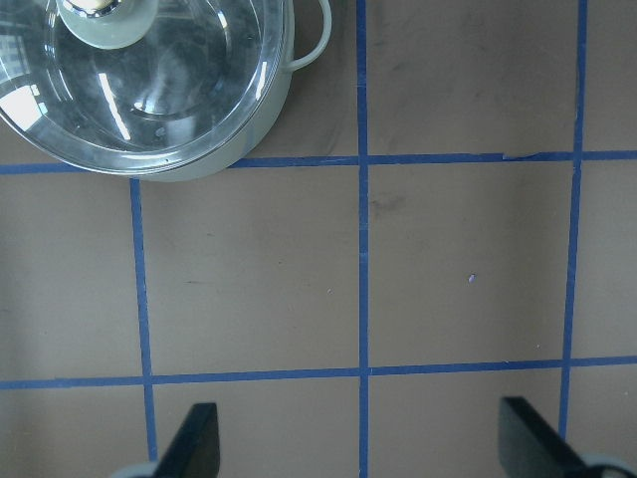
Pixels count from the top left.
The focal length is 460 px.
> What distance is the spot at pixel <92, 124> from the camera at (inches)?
14.6 inches
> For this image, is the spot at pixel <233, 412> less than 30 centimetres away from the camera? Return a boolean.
False
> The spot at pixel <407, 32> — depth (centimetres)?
47.6 centimetres
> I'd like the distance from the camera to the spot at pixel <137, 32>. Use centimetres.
29.9 centimetres
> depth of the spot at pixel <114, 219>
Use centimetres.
48.9 centimetres
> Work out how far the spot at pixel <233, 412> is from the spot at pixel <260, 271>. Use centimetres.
16.8 centimetres
